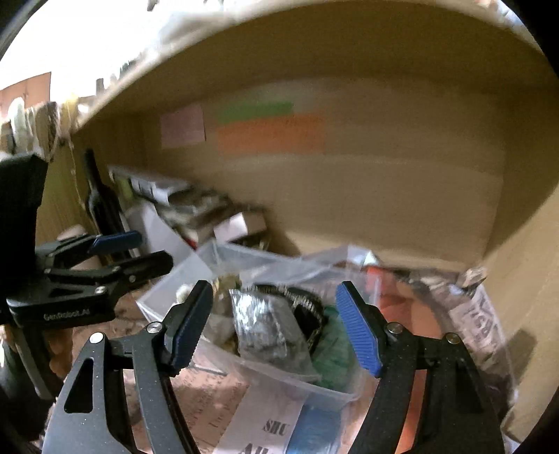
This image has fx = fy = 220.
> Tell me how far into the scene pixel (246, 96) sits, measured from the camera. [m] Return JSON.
{"answer_m": 0.317}
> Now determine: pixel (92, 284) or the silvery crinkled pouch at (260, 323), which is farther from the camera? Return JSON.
{"answer": "silvery crinkled pouch at (260, 323)"}
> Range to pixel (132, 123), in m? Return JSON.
{"answer_m": 0.414}
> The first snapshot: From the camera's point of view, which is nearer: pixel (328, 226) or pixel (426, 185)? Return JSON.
{"answer": "pixel (426, 185)"}
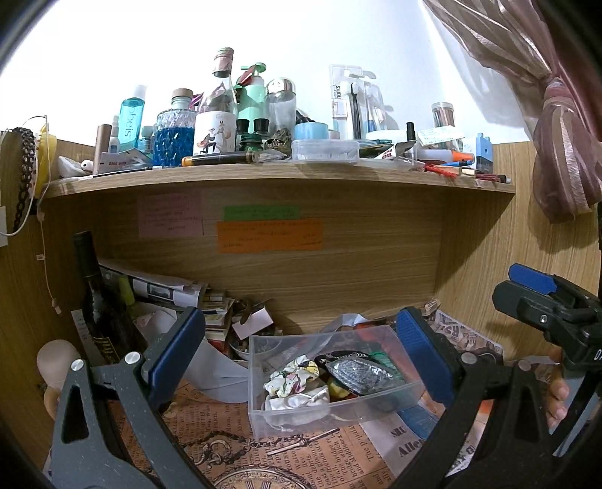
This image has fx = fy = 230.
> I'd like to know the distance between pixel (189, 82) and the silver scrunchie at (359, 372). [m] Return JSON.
{"answer_m": 0.611}
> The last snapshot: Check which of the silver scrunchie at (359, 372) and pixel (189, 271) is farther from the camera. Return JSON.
{"answer": "pixel (189, 271)"}
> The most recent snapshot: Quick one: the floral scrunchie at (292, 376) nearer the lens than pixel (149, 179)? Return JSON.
{"answer": false}
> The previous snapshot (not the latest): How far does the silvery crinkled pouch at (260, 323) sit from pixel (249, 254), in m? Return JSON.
{"answer_m": 0.132}
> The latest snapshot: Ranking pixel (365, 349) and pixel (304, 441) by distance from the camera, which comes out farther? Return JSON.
{"answer": "pixel (365, 349)"}
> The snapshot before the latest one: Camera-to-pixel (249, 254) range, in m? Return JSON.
{"answer_m": 0.305}
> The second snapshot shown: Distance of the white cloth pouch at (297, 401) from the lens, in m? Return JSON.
{"answer_m": 0.242}
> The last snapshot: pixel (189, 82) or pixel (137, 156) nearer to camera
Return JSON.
{"answer": "pixel (137, 156)"}
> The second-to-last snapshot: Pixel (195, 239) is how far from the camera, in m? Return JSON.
{"answer_m": 0.370}
